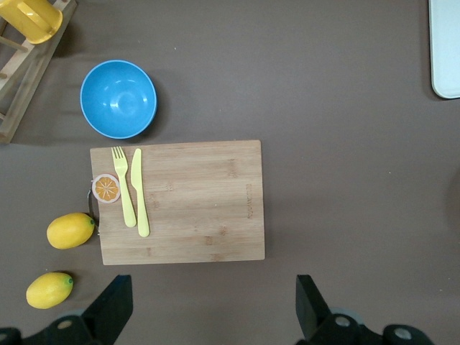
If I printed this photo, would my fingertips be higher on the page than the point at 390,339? Yes.
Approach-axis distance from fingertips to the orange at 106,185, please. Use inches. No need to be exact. Approx. 15 inches.
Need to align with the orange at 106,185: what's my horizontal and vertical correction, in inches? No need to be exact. The move is 9 inches left and 0 inches up.
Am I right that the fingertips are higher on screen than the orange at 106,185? No.
